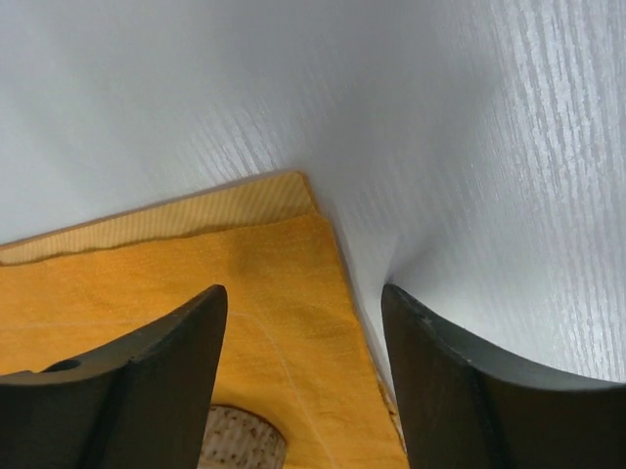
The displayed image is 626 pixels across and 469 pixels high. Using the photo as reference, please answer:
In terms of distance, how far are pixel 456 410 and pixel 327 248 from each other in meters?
0.076

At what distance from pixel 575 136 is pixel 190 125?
0.115 metres

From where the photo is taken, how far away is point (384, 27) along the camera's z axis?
0.098m

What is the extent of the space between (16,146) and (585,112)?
19.8 centimetres

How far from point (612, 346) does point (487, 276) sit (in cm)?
5.4

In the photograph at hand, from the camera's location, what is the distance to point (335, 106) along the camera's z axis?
113 mm

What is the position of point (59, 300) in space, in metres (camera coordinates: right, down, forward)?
(-0.138, 0.034, 0.207)

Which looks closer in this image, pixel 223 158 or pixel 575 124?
pixel 575 124

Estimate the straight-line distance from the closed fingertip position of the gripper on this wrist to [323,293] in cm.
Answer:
1.0

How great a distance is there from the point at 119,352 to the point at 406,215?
0.300 feet

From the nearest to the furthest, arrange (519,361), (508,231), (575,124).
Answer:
1. (519,361)
2. (575,124)
3. (508,231)

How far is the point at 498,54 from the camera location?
95 millimetres

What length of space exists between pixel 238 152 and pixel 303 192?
26 millimetres

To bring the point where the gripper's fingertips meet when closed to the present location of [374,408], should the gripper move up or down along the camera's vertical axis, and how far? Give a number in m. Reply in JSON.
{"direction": "down", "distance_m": 0.066}

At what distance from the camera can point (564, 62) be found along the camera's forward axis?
0.093m

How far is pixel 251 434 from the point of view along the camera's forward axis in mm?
216

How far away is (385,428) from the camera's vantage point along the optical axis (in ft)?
0.654

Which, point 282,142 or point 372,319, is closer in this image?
point 282,142

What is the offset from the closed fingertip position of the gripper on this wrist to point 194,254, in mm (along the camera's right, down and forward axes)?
(-46, -13, 11)

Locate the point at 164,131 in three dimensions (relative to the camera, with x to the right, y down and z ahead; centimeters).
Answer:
(-5.1, -3.7, 13.2)

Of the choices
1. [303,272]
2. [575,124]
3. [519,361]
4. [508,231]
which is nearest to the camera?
[519,361]

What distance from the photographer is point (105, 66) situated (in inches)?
4.86

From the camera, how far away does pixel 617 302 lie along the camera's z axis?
12.6 cm

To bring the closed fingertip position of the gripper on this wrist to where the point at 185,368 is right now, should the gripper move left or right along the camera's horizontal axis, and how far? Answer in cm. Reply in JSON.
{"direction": "left", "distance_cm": 2.9}

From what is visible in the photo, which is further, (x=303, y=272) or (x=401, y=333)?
(x=303, y=272)

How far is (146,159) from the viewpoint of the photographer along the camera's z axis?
0.140 m

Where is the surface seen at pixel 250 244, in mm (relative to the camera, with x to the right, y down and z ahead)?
(-24, 3, 149)
